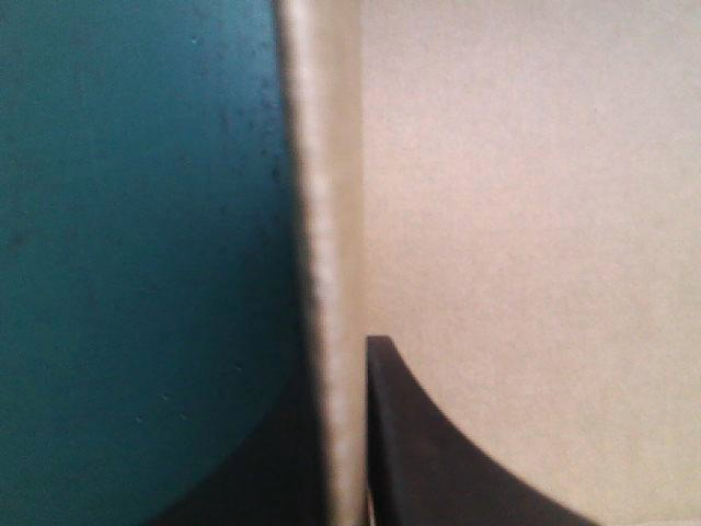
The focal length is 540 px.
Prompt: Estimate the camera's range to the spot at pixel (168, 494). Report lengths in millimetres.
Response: About 217 millimetres from the camera.

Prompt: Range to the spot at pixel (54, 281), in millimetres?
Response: Roughly 204 millimetres.

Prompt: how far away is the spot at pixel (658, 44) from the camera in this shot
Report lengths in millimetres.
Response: Close to 192 millimetres.

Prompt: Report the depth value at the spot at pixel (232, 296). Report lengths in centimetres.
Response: I'd say 20.6 centimetres.

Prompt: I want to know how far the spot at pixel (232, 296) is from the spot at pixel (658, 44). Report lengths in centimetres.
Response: Estimated: 17.8 centimetres.

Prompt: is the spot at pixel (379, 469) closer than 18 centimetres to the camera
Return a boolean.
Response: True

